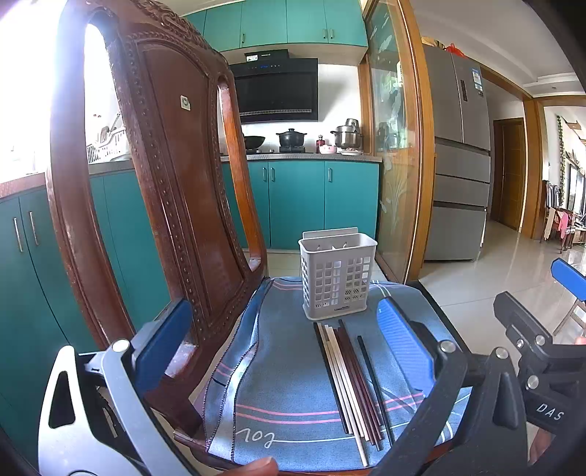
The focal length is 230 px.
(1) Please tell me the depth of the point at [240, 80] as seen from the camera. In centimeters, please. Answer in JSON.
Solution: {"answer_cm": 160.5}
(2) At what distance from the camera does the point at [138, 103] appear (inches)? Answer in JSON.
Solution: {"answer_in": 7.2}
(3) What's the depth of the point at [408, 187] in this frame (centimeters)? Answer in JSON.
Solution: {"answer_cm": 110.5}
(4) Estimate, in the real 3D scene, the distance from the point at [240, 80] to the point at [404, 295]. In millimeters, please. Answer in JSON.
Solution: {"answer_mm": 1999}
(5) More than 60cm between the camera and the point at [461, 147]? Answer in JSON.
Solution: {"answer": true}
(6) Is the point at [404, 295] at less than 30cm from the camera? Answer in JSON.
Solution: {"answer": false}
